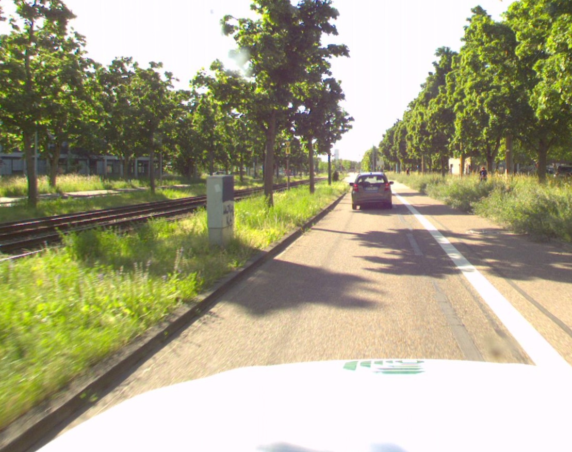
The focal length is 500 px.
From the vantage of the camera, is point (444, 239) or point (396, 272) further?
point (444, 239)

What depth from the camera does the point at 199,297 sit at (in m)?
6.20

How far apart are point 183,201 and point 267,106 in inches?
784

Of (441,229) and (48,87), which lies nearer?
(441,229)

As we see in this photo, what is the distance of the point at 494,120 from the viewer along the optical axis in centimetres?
2392

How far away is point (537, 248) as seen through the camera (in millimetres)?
8936

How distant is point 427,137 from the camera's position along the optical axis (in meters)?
48.1

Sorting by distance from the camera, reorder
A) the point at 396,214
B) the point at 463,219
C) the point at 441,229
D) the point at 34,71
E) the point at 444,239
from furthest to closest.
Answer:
1. the point at 34,71
2. the point at 396,214
3. the point at 463,219
4. the point at 441,229
5. the point at 444,239

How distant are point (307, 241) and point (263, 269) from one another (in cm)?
321

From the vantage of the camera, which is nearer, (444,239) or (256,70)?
(444,239)

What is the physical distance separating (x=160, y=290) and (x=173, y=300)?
0.19 metres

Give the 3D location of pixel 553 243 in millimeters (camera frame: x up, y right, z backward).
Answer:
(-384, 5331, -9299)

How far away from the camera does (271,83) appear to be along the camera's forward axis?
13731 mm

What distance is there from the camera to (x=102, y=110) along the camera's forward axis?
25512 mm

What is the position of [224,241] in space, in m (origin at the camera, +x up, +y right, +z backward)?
(-0.26, -1.09, -10.02)

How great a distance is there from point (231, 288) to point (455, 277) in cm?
312

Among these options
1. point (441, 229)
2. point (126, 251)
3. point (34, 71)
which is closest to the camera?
point (126, 251)

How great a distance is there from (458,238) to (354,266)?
12.5 feet

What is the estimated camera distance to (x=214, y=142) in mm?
45262

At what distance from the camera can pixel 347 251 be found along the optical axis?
9860 mm

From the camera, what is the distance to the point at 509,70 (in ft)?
88.6

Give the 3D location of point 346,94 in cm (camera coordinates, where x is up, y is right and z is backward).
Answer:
(658, 317, -2487)

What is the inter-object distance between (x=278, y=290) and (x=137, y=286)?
179 centimetres
